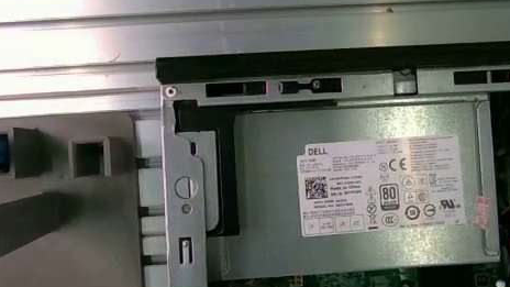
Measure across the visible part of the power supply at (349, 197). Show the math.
Physical span ~ 7.7 cm
Edge pixels: (343, 104), (355, 271)
Apparent span = sqrt((355 - 343)**2 + (271 - 104)**2) = 167 px
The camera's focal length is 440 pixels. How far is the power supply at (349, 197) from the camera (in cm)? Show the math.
Depth = focal length * physical span / apparent span = 440 * 7.7 / 167 = 20.3 cm
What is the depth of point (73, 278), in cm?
34.7
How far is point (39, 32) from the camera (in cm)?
35.9
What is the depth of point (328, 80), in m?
0.192
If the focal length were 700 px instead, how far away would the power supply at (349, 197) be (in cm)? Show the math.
Depth = focal length * physical span / apparent span = 700 * 7.7 / 167 = 32.3 cm
